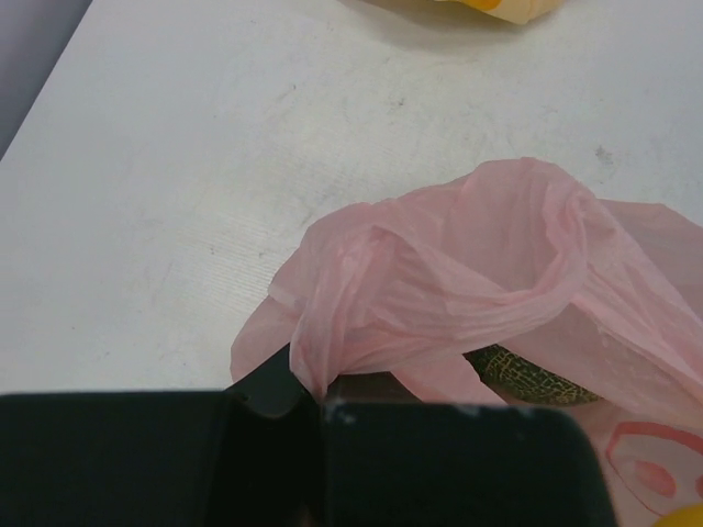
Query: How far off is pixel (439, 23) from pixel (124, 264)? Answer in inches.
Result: 14.2 inches
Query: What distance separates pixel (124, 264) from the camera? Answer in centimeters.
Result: 34.0 centimeters
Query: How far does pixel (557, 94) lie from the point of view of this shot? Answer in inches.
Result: 16.1 inches
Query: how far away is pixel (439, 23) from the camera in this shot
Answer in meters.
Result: 0.413 meters
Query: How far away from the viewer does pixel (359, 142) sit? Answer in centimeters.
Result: 37.9 centimeters
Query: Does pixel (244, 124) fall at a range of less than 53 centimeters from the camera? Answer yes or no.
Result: Yes
